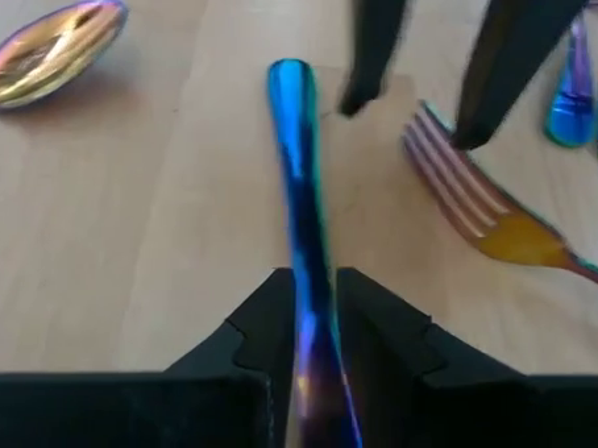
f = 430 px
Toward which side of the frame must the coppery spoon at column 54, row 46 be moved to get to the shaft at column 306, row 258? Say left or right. right
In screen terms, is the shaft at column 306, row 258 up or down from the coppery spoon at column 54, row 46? down
